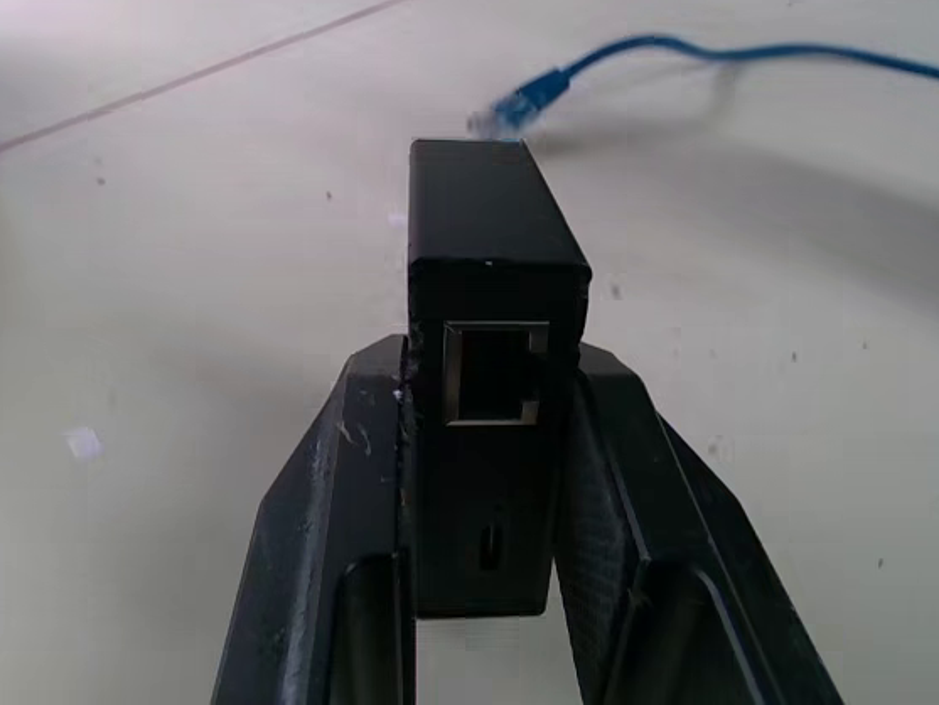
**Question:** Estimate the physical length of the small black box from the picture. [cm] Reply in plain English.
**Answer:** The span of the small black box along its longest direction is 7 centimetres.

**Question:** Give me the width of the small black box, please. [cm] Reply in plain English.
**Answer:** The small black box has a width of 2 centimetres.

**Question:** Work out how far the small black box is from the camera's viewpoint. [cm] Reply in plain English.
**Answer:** The small black box lies at roughly 7 centimetres from the camera.

